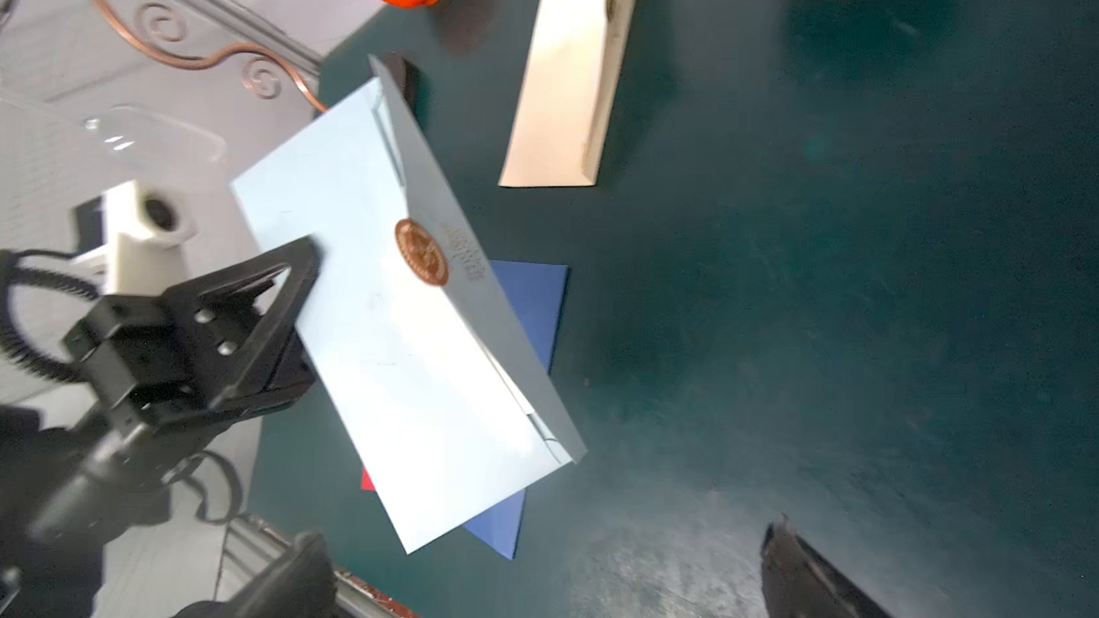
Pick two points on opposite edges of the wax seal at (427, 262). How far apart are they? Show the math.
Actual size ≈ 3.3 cm
Edges: (400, 221), (443, 285)
Size in pixels = √((443 - 400)² + (285 - 221)²) = 77 px
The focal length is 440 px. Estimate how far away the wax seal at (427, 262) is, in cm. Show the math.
Distance from the camera = focal length × actual size / size in pixels = 440 × 3.3 / 77 = 18.9 cm
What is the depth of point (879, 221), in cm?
23.4
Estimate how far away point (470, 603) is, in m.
0.358
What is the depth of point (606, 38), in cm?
34.2
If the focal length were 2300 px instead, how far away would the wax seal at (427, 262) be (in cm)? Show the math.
Distance from the camera = focal length × actual size / size in pixels = 2300 × 3.3 / 77 = 98.6 cm
